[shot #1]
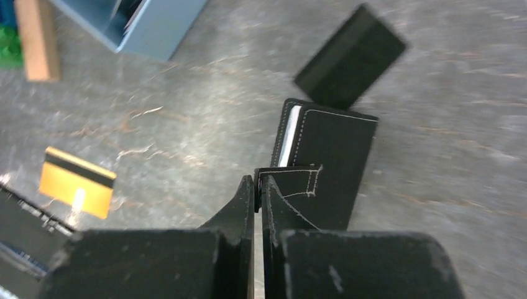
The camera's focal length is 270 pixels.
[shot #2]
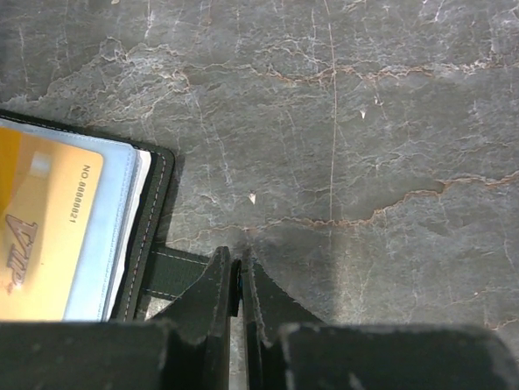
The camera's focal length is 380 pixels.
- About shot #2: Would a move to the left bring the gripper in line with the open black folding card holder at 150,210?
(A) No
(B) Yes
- B
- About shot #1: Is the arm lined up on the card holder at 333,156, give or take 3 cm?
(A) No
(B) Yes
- A
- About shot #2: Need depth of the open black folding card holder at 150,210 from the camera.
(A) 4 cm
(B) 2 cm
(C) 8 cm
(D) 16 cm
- D
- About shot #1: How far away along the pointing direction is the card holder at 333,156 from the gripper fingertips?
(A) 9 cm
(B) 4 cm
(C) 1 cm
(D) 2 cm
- B
